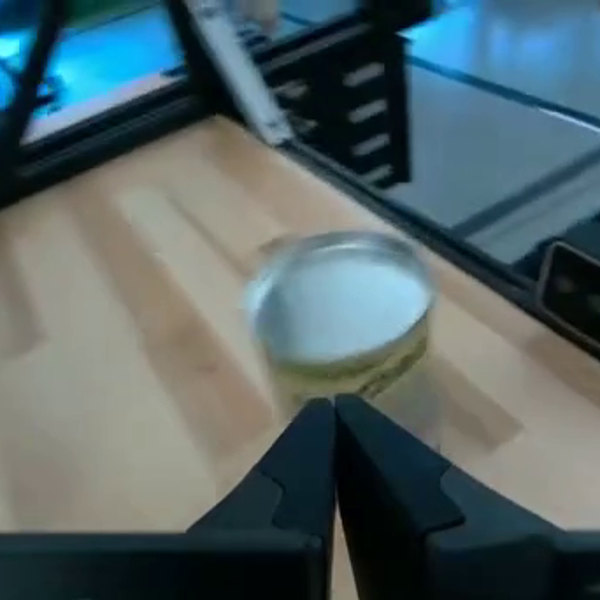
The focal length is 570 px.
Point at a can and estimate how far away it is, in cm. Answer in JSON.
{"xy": [339, 297], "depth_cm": 20.2}
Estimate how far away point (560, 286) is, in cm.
25.4
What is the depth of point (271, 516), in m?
0.06
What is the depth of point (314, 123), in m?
0.64
